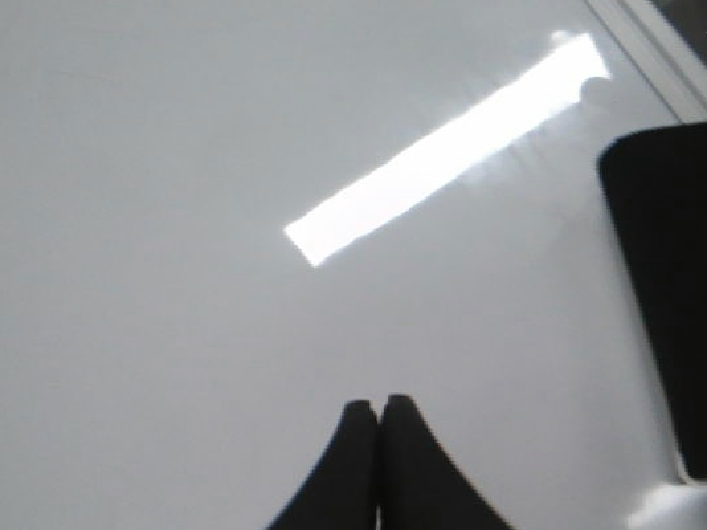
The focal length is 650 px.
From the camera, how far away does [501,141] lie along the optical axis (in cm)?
28.0

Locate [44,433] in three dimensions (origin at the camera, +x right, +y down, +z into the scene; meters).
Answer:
(-0.140, 0.077, 0.302)

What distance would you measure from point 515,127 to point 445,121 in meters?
0.031

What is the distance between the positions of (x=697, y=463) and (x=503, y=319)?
8.4 cm

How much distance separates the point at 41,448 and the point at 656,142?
0.289m

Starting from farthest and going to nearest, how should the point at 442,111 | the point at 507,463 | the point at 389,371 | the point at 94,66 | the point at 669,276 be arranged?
the point at 94,66 → the point at 442,111 → the point at 389,371 → the point at 507,463 → the point at 669,276

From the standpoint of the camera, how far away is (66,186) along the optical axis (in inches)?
13.56

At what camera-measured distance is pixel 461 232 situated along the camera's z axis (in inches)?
10.65

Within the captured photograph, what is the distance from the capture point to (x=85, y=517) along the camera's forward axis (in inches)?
11.18

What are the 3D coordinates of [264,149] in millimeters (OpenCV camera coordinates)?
(-43, -56, 315)

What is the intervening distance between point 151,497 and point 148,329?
0.073 meters

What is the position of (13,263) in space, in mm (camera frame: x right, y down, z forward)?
(-171, -1, 339)

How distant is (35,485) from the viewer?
0.296 m

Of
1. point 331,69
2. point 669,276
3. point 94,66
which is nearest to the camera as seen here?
point 669,276

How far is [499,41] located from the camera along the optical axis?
0.972 ft

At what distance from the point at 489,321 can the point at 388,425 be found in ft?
0.531

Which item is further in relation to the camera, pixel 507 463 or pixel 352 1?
pixel 352 1

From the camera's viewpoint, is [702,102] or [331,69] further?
[331,69]

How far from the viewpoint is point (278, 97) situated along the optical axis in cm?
32.3

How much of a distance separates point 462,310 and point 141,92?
21.3cm

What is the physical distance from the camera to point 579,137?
0.876 feet

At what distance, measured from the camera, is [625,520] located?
0.218 metres
